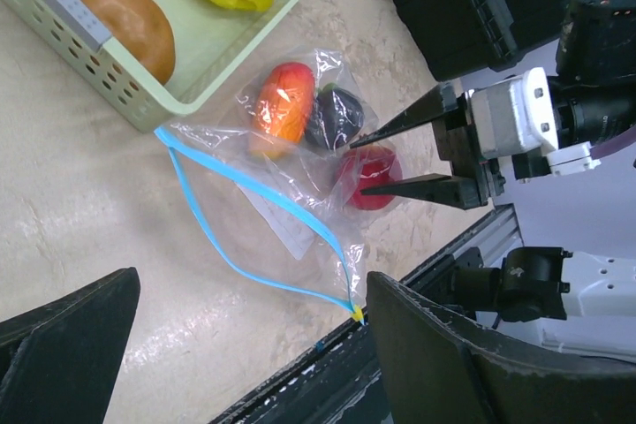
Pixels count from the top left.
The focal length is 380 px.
To reach where the brown fruit @ (133, 18) sits, must the red fruit @ (375, 158) move closer to the camera or farther from the camera?
Answer:
Closer
In the photo, is the red fruit @ (375, 158) further right or further left than the brown fruit @ (133, 18)?
Answer:
Right
The red fruit @ (375, 158) is the goal: which vertical direction on screen gets the brown fruit @ (133, 18) there?
Answer:
Down
